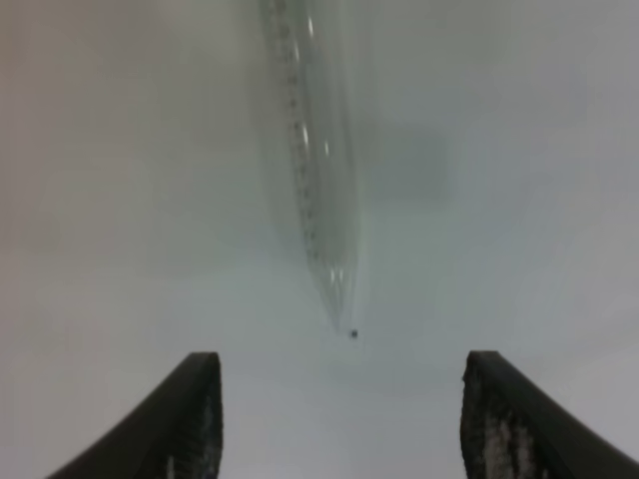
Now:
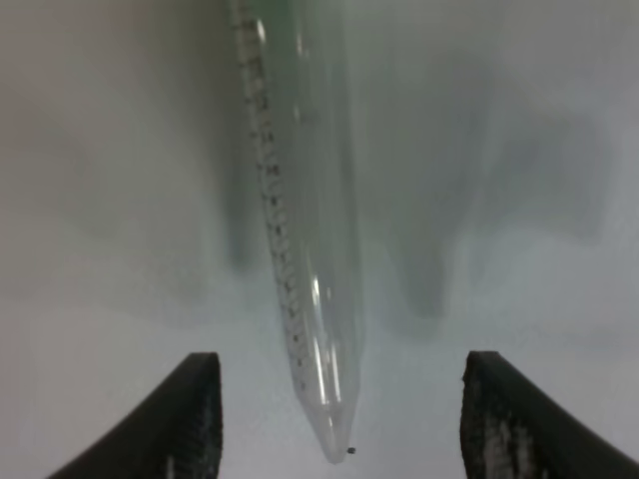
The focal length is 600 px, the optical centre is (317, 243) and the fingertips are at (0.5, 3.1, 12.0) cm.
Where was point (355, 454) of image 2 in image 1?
[358, 340]
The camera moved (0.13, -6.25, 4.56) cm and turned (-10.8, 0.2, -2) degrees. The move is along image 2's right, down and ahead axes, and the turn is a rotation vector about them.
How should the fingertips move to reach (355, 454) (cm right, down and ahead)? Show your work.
In image 1: (358, 340)
Lens distortion: small
Corrected for the turn = (358, 340) rotated by (10.8, -0.2, 2) degrees = (354, 227)
Shift in y = 227 - 454 = -227 px
Pixels from centre = 227 - 243 = -16 px
Depth = (focal length * move down - pixels from centre * move ahead) / shift = (600 * (-6.25) - (-16) * 4.56) / (-227) = (-3750 - (-72.96)) / (-227) = -3677.04 / (-227) = 16.2 cm
Right of the camera = (x - centre x) * depth / focal length = (355 - 317) * 16.2 / 600 = 1.0 cm
Down from the camera = (y - centre y) * depth / focal length = (454 - 243) * 16.2 / 600 = 5.7 cm
Offset = (right, down, depth) - fingertips = (1.0, 5.7, 16.2) - (0.5, 3.1, 12.0) = (0.5, 2.6, 4.2) cm
Would the fingertips close on that exact spot? no
